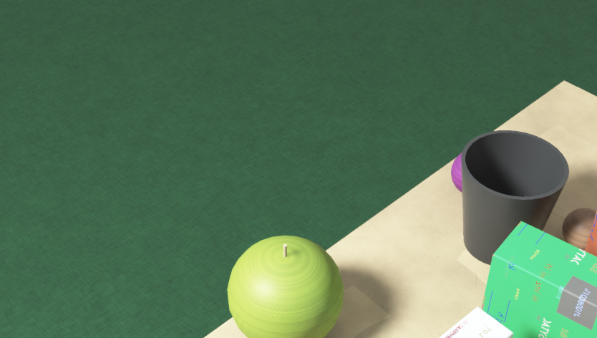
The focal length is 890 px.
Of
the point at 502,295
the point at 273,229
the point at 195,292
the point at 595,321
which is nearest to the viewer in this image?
the point at 595,321

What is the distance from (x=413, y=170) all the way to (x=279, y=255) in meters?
1.442

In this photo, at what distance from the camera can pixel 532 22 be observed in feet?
8.113

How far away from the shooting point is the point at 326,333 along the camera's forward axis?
0.598m

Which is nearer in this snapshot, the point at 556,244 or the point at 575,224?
the point at 556,244

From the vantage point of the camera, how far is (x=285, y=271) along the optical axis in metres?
0.579

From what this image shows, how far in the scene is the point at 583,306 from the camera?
53.0 cm

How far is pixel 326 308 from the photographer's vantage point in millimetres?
583

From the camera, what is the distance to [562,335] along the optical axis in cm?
55.5

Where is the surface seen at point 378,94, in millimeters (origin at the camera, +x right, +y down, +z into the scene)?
(199, -185, 2218)

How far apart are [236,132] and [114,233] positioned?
0.410 m

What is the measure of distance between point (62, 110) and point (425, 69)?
92.3 centimetres

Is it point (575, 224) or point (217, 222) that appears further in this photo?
point (217, 222)

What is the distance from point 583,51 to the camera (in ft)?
7.761

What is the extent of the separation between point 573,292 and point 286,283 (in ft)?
0.584

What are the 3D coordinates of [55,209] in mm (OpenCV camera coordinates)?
(-522, 87, 1906)

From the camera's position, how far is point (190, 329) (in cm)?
166.1
